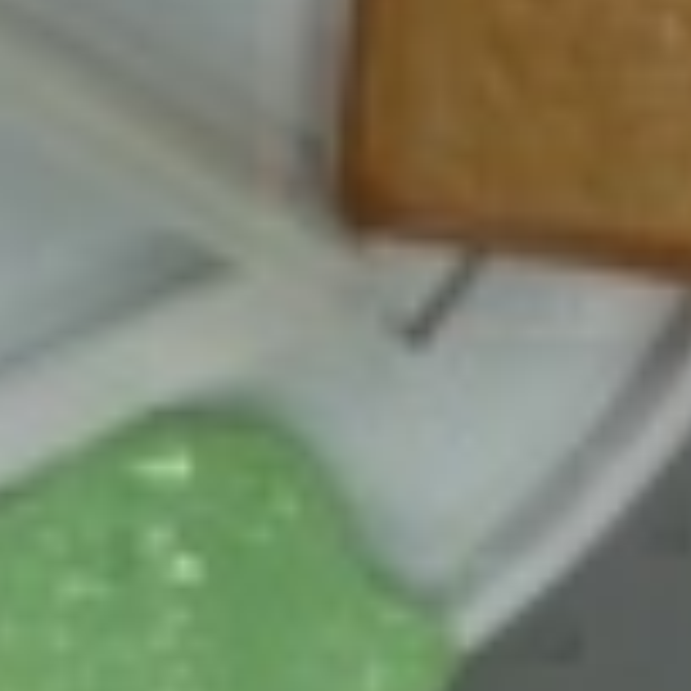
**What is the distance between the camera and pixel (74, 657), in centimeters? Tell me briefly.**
Looking through the camera, pixel (74, 657) is about 25.2 cm away.

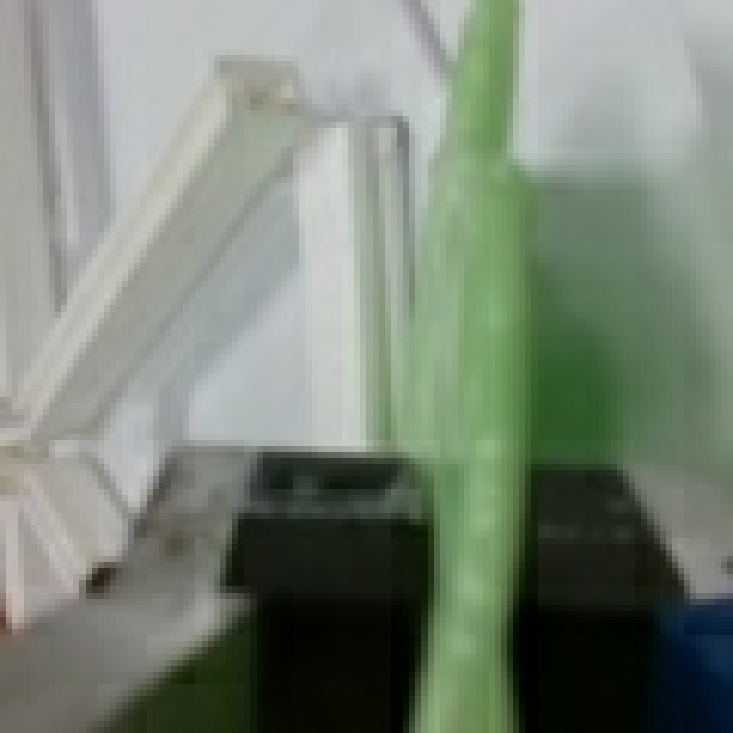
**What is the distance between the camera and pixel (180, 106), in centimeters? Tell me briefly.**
Looking through the camera, pixel (180, 106) is about 13.5 cm away.

